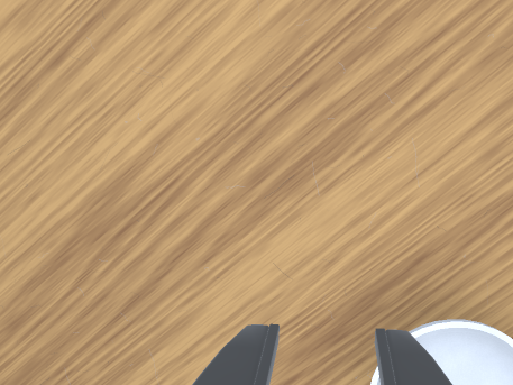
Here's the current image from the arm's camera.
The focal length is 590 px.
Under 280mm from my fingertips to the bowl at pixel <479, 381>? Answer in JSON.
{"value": true}
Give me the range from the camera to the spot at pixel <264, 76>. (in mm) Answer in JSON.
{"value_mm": 276}
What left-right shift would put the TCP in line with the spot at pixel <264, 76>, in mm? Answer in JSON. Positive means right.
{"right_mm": -32}
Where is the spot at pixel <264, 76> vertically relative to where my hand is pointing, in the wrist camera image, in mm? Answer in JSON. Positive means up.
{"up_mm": 61}
